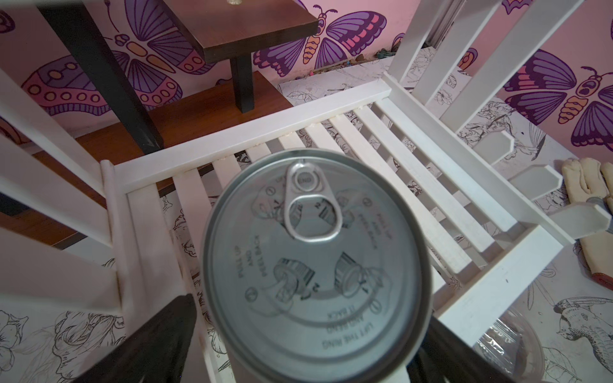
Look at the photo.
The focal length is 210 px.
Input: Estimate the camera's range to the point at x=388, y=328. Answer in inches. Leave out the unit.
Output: 2.4
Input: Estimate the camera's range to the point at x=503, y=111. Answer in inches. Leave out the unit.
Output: 18.4
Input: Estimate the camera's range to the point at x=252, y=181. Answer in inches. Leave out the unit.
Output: 3.2
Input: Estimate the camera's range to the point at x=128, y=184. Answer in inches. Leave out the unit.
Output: 6.1
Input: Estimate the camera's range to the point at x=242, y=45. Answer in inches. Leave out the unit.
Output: 8.8
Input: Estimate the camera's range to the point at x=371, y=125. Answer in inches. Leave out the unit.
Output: 8.6
